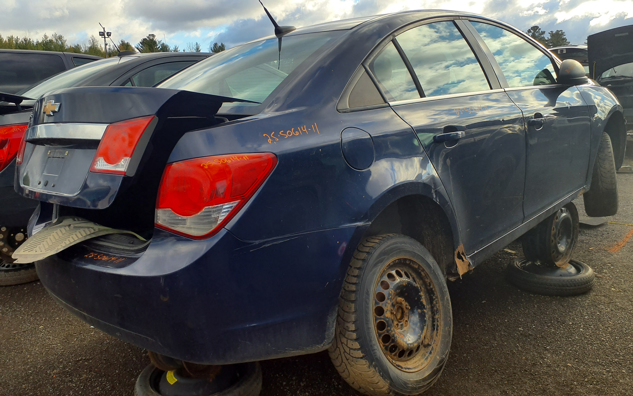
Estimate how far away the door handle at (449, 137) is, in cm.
197.0
